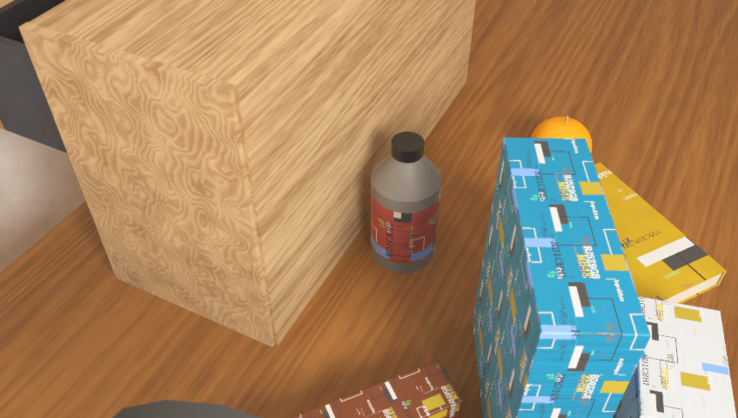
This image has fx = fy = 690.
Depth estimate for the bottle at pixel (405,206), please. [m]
0.639 meters

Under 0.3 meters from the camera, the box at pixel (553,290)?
no

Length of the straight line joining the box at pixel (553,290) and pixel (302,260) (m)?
0.283 meters

